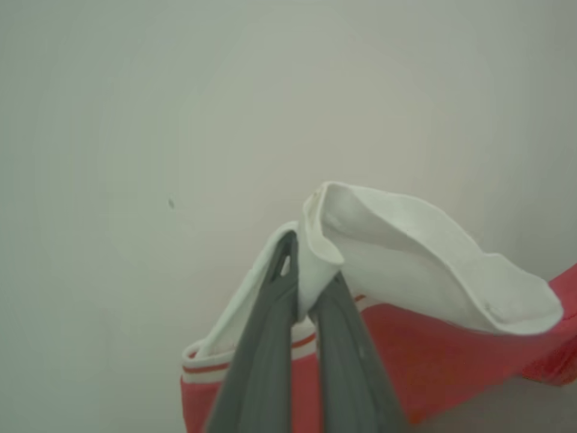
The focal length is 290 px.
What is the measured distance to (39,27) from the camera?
223 mm

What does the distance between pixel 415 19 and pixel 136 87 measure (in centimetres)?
35.7

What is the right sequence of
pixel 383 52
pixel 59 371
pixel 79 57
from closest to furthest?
1. pixel 79 57
2. pixel 59 371
3. pixel 383 52

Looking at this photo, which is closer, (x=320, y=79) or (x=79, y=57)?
(x=79, y=57)

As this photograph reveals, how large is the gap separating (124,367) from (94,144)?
0.226m

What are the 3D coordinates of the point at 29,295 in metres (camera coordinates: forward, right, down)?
(0.250, -0.232, 0.070)

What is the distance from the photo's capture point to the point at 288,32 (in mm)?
317

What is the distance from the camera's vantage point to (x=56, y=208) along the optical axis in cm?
24.7

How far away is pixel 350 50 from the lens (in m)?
0.358

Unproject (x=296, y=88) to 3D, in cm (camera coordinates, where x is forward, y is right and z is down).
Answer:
(31.6, 0.9, -13.8)

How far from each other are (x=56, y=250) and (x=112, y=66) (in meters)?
0.167

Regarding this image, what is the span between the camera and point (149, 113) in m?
0.263

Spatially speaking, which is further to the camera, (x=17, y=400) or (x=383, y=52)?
(x=383, y=52)

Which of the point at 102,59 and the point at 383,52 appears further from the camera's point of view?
the point at 383,52

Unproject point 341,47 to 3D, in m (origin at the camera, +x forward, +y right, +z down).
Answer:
(0.352, 0.063, -0.202)

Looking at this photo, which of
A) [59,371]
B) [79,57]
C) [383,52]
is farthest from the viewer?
[383,52]

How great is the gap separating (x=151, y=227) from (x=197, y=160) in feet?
0.260

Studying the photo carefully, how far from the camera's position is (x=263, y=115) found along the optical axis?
0.306m

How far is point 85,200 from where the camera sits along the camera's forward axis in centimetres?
25.5

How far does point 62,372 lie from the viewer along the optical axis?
0.272 m

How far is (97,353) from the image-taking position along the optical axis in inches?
11.13

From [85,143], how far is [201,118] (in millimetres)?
101

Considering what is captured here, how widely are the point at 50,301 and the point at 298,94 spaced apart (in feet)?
1.037
